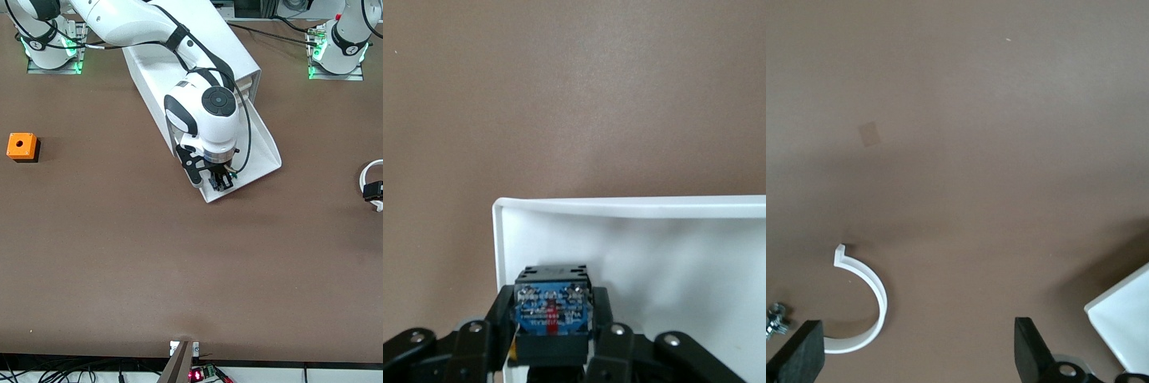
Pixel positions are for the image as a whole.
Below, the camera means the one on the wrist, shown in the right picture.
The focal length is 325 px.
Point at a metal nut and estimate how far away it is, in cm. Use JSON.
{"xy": [774, 321], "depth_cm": 49.5}
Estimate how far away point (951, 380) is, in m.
0.544
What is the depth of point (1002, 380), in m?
0.545
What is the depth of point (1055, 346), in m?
0.527
